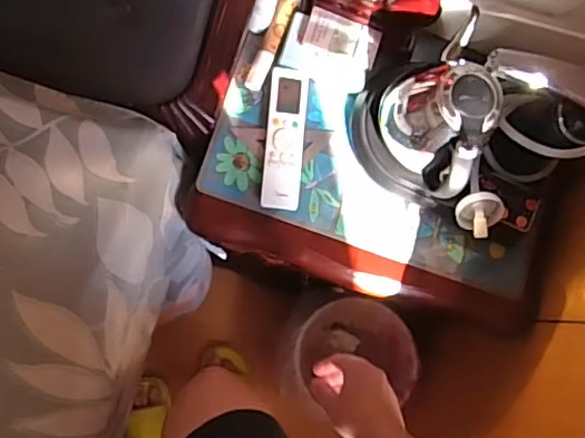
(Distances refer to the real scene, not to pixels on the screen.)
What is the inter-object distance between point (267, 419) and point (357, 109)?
422mm

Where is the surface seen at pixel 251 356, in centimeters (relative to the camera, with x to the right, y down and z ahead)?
(-8.6, 28.5, 129.8)

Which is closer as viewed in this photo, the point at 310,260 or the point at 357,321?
the point at 310,260

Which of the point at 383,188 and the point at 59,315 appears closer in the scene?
the point at 59,315

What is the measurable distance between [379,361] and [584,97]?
65.6 cm

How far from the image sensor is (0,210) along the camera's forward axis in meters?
0.75

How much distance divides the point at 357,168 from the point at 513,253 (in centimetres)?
24.6

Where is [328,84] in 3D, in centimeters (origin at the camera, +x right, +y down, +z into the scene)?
(4.8, -18.4, 85.8)

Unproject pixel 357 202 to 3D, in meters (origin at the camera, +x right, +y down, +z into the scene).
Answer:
(0.088, -0.023, 0.860)

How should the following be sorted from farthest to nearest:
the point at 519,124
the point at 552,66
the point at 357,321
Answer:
the point at 357,321
the point at 519,124
the point at 552,66

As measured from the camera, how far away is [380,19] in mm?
933

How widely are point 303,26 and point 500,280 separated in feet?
1.46

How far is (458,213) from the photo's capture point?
2.742 feet

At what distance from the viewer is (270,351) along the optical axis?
1300 millimetres

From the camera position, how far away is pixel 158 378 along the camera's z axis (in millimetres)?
1256

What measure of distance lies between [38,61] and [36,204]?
0.20 m

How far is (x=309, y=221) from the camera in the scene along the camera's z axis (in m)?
0.84

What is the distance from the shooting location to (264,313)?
131.3 cm

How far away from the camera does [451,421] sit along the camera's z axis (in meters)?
1.09

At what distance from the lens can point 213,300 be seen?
1291mm

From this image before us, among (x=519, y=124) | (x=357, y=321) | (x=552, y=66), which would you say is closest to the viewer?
(x=552, y=66)

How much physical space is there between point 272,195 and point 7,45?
40.1 cm

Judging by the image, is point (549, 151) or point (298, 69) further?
point (298, 69)
